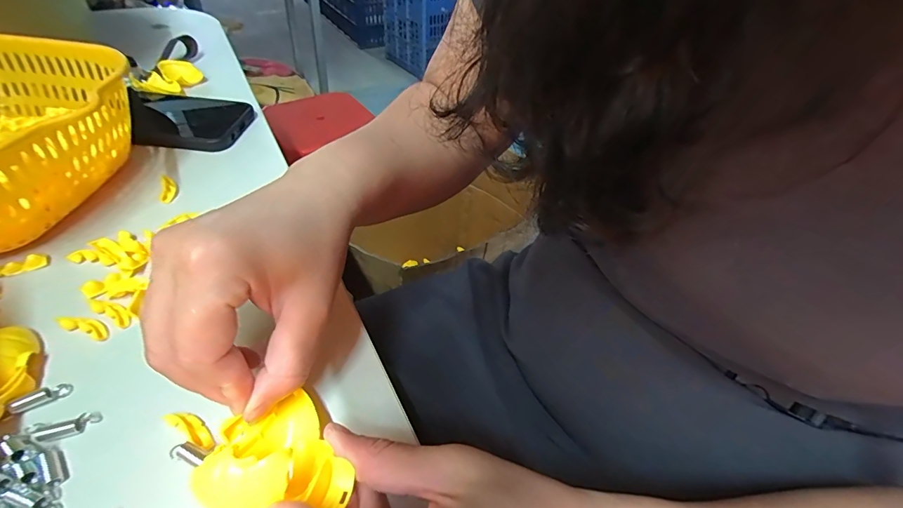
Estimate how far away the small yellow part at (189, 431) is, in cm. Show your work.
Edge pixels: (170, 413), (212, 449)
True size ≈ 2.7 cm
Apparent size = √((212 - 170)² + (449 - 413)²) = 55 px
Focal length ≈ 410 px
Depth = focal length · true size / apparent size = 410 · 2.7 / 55 = 20.1 cm
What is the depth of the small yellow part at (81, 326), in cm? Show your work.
Edge pixels: (57, 318), (109, 336)
True size ≈ 3.2 cm
Apparent size = √((109 - 57)² + (336 - 318)²) = 55 px
Depth = focal length · true size / apparent size = 410 · 3.2 / 55 = 23.9 cm
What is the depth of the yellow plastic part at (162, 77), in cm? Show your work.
Edge pixels: (129, 77), (204, 77)
True size ≈ 8.3 cm
Apparent size = 204 - 129 = 75 px
Depth = focal length · true size / apparent size = 410 · 8.3 / 75 = 45.4 cm
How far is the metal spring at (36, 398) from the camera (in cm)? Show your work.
Edge pixels: (7, 410), (72, 385)
True size ≈ 3.5 cm
Apparent size = √((72 - 7)² + (410 - 385)²) = 70 px
Depth = focal length · true size / apparent size = 410 · 3.5 / 70 = 20.5 cm
